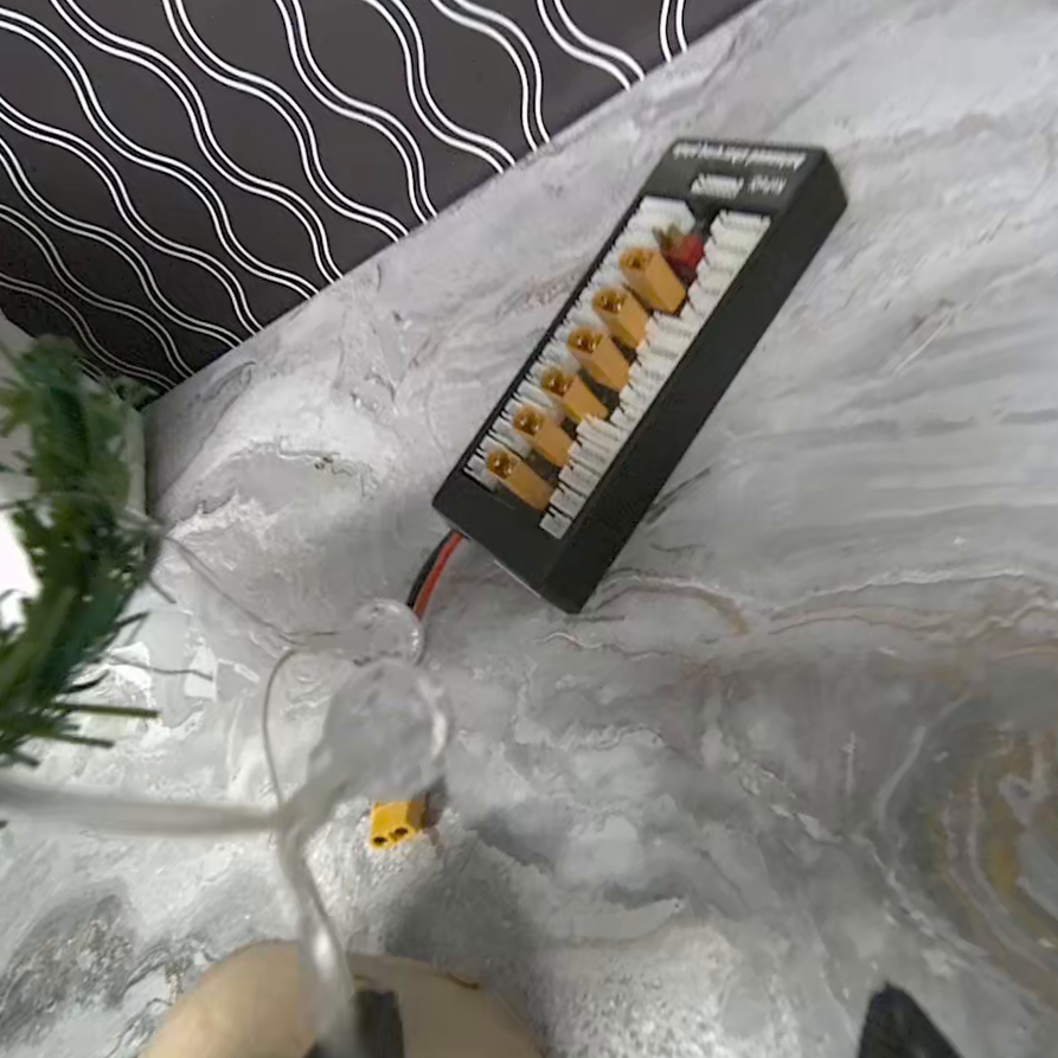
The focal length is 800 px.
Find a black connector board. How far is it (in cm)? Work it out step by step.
Position in the image: (617, 388)
Opposite edges: (501, 562), (776, 146)
Size in the image = √((776 − 501)² + (562 − 146)²) = 499 px
Real size ≈ 14.2 cm
Distance from the camera = focal length × real size ÷ size in the image = 800 × 14.2 ÷ 499 = 22.8 cm
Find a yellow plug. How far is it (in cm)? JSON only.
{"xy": [404, 818], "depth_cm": 22.1}
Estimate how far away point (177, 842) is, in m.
0.298
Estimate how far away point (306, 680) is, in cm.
29.3
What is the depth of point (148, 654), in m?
0.376
